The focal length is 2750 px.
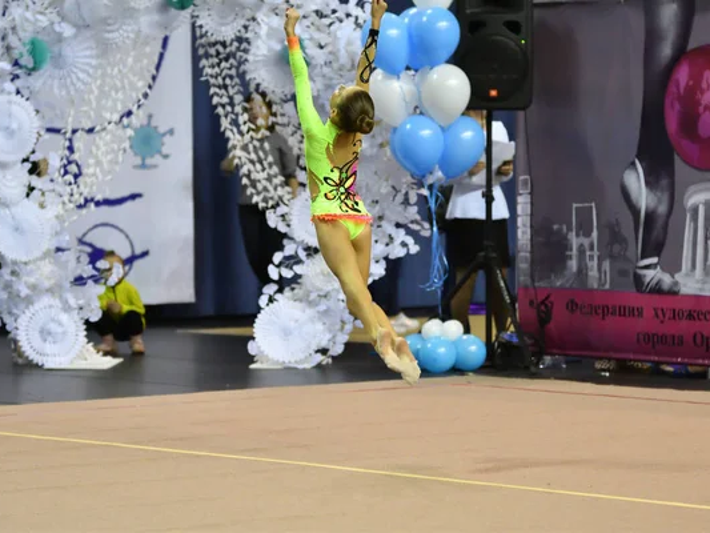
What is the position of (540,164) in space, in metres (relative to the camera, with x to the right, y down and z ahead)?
(1.17, -0.64, 17.34)

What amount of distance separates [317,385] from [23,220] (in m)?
2.63

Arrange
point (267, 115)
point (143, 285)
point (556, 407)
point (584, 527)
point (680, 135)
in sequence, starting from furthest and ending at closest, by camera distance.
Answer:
point (143, 285) > point (267, 115) > point (680, 135) > point (556, 407) > point (584, 527)

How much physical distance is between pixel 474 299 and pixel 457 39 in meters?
12.2

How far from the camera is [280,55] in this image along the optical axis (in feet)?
55.8

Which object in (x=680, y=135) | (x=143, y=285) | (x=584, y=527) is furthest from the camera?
(x=143, y=285)

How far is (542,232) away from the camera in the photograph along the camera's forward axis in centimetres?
1736

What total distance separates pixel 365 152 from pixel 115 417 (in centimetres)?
479

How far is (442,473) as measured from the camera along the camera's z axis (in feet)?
32.3

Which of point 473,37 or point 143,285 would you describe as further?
point 143,285

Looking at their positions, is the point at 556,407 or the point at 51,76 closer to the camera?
the point at 556,407

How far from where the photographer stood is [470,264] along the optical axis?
17265mm

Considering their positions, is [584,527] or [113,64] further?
[113,64]

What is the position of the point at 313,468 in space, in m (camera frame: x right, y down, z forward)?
(-0.15, 0.74, 10.05)

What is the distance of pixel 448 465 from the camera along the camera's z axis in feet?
33.5

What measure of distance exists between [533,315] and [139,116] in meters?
2.80

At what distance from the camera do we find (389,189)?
1734 cm

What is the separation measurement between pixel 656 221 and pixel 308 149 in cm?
444

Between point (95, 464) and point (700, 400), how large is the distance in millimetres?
4598

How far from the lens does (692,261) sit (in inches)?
626

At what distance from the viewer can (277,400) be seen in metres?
14.1

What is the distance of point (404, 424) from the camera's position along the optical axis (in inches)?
486

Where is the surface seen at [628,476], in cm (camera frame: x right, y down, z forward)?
(97, 75, 976)
